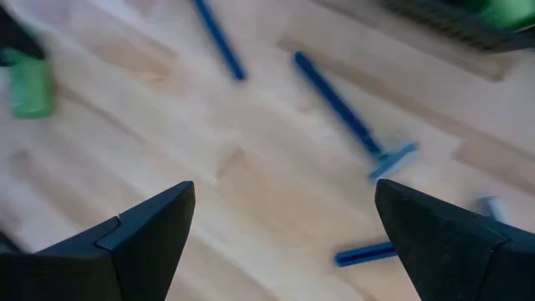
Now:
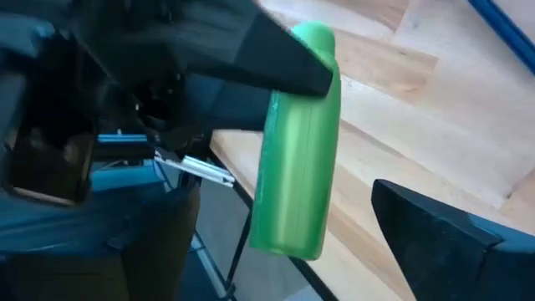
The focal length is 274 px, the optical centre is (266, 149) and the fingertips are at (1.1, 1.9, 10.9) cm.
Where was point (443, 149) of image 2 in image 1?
[177, 135]
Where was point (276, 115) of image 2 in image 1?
out of view
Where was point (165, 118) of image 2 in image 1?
out of view
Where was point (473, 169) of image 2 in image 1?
[198, 153]
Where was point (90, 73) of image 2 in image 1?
out of view
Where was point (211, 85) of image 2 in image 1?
out of view
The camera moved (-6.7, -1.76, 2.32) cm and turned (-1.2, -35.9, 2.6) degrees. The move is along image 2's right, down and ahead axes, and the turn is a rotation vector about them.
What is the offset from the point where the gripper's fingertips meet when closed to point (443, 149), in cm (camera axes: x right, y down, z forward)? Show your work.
Same point in image 1: (177, 135)
Lens distortion: small
Corrected for the turn = (177, 135) rotated by (1.2, 35.9, -2.6) degrees = (354, 129)
Shift in x = 354 − 443 = -89 px
Pixels from centre = 354 − 266 = 88 px
Depth = (focal length × move right − pixels from centre × move ahead) / shift = (274 × (-6.7) − 88 × 2.32) / (-89) = (-1835.8 − 204.16) / (-89) = -2039.96 / (-89) = 22.9 cm
Right of the camera ≈ 15.0 cm
Down from the camera ≈ -0.1 cm
From the fingertips = (right, down, depth) − fingertips = (15.0, -0.1, 22.9) − (1.1, 1.9, 10.9) = (13.9, -2.0, 12.0) cm
Between the fingers? no
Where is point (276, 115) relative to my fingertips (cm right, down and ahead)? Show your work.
Same point in image 1: out of view, so can't triangulate
Depth by eye ≈ 9.4 cm
Right of the camera = (x − centre x) × depth / focal length = (276 − 266) × 9.4 / 274 = 0.3 cm
Down from the camera = (y − centre y) × depth / focal length = (115 − 149) × 9.4 / 274 = -1.2 cm
From the fingertips = (right, down, depth) − fingertips = (0.3, -1.2, 9.4) − (1.1, 1.9, 10.9) = (-0.8, -3.1, -1.5) cm
Between the fingers? no
